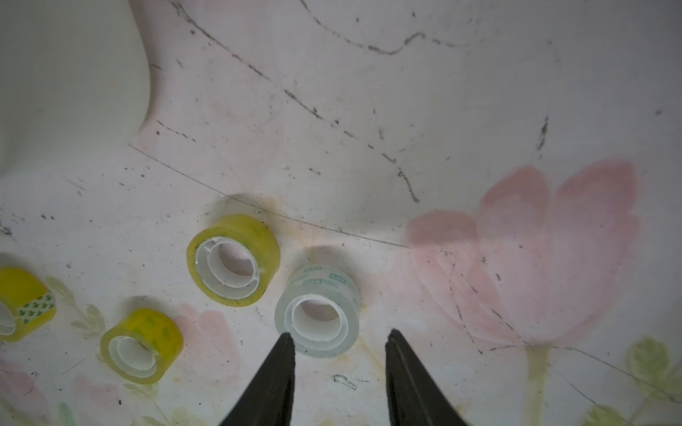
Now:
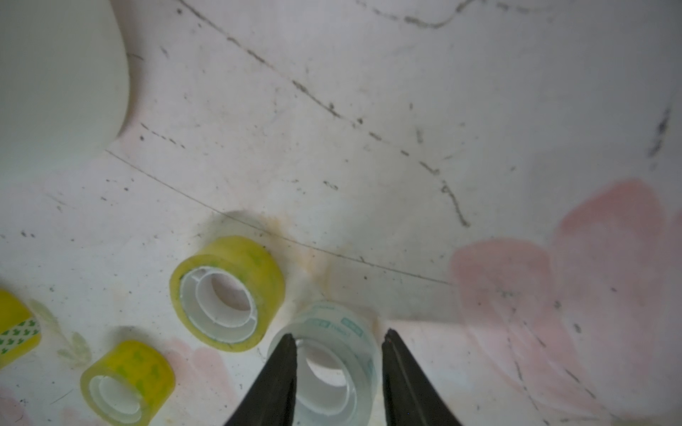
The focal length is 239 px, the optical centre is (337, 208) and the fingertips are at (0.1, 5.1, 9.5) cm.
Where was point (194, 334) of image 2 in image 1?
[206, 294]
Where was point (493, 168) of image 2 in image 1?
[434, 158]
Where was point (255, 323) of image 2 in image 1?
[257, 283]
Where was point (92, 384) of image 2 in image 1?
[111, 344]
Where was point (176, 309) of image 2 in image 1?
[191, 273]
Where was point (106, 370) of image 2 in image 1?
[125, 330]
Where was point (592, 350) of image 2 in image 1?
[509, 293]
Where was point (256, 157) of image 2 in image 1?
[255, 149]
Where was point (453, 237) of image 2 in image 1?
[407, 210]
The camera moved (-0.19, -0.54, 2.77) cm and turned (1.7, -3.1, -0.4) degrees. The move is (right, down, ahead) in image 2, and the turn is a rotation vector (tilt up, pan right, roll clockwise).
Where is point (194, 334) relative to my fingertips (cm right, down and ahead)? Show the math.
In image 1: (206, 294)
Lens distortion: small
Corrected for the turn = (206, 294) rotated by (-1.7, 3.1, 0.4) degrees = (220, 299)
Parallax in y = 299 - 334 = -35 px
Pixels from centre = 299 - 208 = 91 px
Depth = (focal length × move down - pixels from centre × move ahead) / parallax = (239 × (-0.54) - 91 × 2.77) / (-35) = (-129.06 - 252.07) / (-35) = -381.13 / (-35) = 10.9 cm
Right of the camera ≈ -6.5 cm
Down from the camera ≈ 5.4 cm
Offset = (right, down, depth) - fingertips = (-6.5, 5.4, 10.9) - (0.1, 5.1, 9.5) = (-6.6, 0.3, 1.4) cm
Would the fingertips close on that exact spot? no
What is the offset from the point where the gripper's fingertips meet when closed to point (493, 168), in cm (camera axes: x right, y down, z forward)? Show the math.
In image 1: (434, 158)
Lens distortion: small
Corrected for the turn = (434, 158) rotated by (-1.7, 3.1, 0.4) degrees = (449, 165)
Parallax in x = 449 - 493 = -44 px
Pixels from centre = 449 - 337 = 112 px
Depth = (focal length × move right - pixels from centre × move ahead) / parallax = (239 × (-0.19) - 112 × 2.77) / (-44) = (-45.41 - 310.24) / (-44) = -355.65 / (-44) = 8.1 cm
Right of the camera = (x - centre x) × depth / focal length = (493 - 337) × 8.1 / 239 = 5.3 cm
Down from the camera = (y - centre y) × depth / focal length = (168 - 208) × 8.1 / 239 = -1.4 cm
Offset = (right, down, depth) - fingertips = (5.3, -1.4, 8.1) - (0.1, 5.1, 9.5) = (5.2, -6.5, -1.4) cm
Would the fingertips close on that exact spot? no
